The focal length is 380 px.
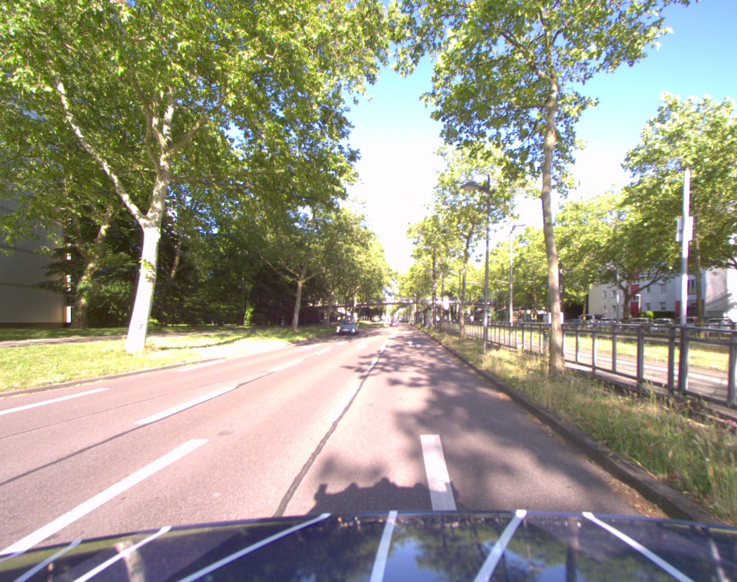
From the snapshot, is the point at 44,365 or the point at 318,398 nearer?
the point at 318,398

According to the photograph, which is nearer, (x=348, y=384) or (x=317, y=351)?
(x=348, y=384)

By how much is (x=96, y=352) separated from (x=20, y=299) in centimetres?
2445

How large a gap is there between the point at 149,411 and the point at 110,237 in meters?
27.4

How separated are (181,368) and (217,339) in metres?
9.15

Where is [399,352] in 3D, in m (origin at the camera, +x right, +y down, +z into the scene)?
(1.54, 2.95, 17.65)

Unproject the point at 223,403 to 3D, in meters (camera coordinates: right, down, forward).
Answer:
(-2.96, 2.36, 7.89)

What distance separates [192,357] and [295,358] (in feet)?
13.0

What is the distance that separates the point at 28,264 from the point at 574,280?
6050 centimetres

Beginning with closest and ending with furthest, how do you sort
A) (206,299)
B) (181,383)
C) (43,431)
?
(43,431)
(181,383)
(206,299)

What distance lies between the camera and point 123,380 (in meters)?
11.1

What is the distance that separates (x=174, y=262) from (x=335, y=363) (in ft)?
80.5

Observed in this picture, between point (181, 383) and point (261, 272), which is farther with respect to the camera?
point (261, 272)

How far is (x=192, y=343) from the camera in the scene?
1986cm

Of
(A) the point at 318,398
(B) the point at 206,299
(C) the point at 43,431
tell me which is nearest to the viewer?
(C) the point at 43,431

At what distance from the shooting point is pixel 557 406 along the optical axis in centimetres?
556

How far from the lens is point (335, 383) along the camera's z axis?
997 cm

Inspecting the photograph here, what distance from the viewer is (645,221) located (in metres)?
24.0

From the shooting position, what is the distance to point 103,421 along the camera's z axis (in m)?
6.80

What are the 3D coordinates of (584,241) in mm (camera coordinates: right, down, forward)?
(19136, -4322, 32448)

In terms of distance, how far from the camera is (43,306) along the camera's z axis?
108 ft

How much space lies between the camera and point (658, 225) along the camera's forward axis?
25531mm

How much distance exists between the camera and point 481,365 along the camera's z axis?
10843mm
